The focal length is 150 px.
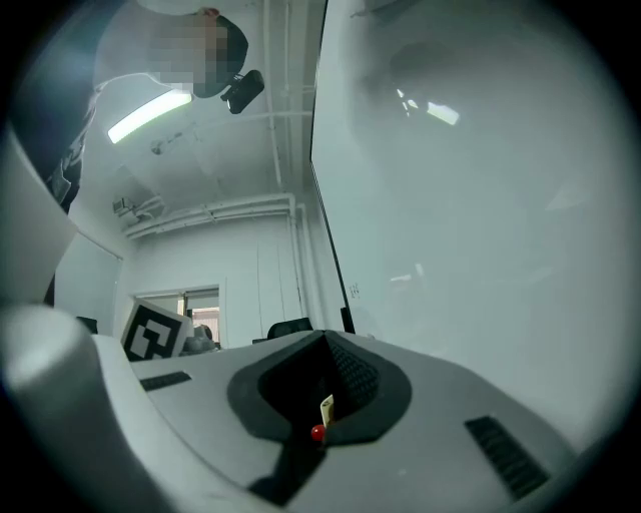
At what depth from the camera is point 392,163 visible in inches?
5.15

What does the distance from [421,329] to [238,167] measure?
9.573 ft

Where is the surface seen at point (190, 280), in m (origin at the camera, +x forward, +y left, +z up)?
(1.839, 2.010, -0.369)

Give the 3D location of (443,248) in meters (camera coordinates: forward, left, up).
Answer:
(0.093, -0.087, 0.005)

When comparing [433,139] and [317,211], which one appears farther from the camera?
[317,211]

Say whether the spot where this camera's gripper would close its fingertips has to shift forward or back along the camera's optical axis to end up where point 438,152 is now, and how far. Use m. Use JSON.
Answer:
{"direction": "back", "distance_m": 0.027}

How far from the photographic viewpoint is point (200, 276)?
74.05 inches

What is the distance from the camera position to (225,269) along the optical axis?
1.96 metres

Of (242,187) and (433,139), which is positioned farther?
(242,187)

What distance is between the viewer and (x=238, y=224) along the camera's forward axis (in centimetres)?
226.0

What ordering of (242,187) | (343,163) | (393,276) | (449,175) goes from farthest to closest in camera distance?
(242,187) → (343,163) → (393,276) → (449,175)

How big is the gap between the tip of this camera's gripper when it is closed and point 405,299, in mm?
97

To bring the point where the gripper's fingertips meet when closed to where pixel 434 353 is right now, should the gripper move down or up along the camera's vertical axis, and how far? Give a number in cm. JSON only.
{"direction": "down", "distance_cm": 3.2}

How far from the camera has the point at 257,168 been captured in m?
2.23

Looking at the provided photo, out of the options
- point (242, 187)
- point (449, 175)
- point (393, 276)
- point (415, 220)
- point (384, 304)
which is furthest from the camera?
point (242, 187)

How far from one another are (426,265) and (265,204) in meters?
2.39

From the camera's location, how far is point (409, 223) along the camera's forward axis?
12.6 cm

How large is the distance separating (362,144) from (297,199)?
8.691 feet

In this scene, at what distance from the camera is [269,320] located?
5.740 feet

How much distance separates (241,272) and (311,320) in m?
1.17

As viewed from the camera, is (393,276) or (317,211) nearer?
(393,276)

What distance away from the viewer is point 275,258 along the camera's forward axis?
210.0 centimetres

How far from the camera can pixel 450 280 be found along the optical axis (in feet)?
0.29

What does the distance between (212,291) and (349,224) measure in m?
2.44

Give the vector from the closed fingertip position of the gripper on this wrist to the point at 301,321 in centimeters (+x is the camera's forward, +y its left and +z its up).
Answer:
(89.9, 14.6, -40.6)

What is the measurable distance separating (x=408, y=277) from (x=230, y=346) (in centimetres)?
219.6

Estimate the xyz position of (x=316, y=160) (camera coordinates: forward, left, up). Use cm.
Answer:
(44.4, 2.2, 30.8)
